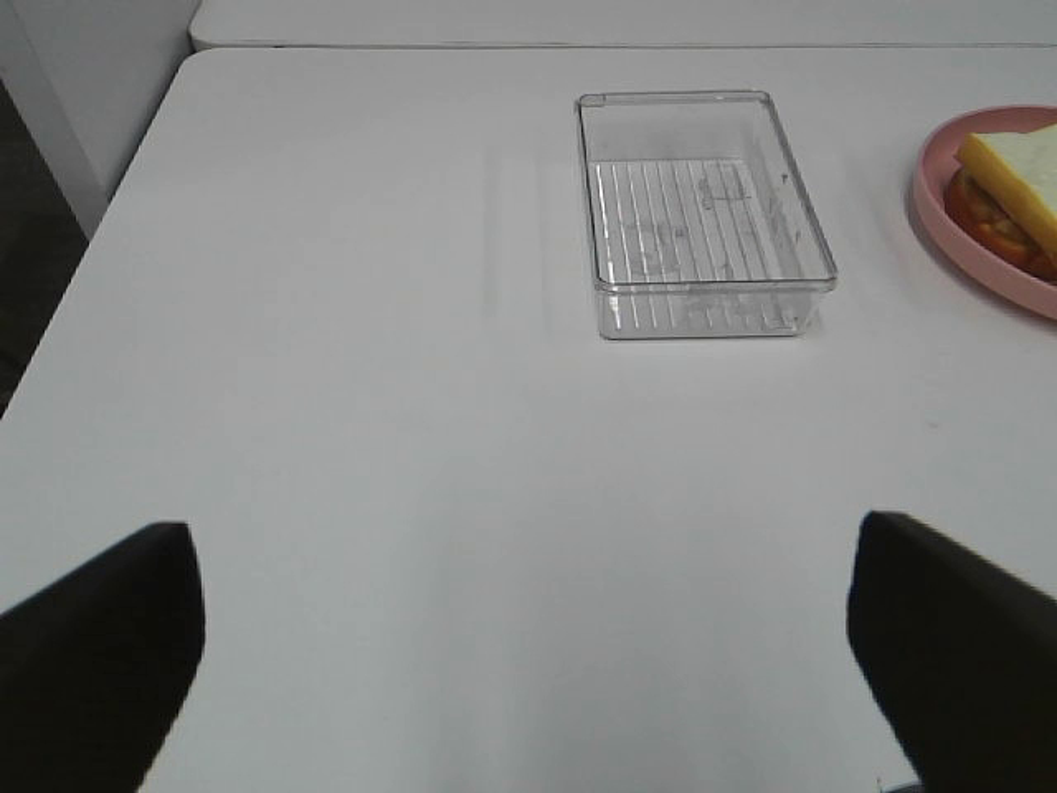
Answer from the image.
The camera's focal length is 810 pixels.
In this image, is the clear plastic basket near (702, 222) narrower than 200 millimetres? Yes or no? yes
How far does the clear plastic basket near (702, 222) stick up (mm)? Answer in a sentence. It stands 47 millimetres high.
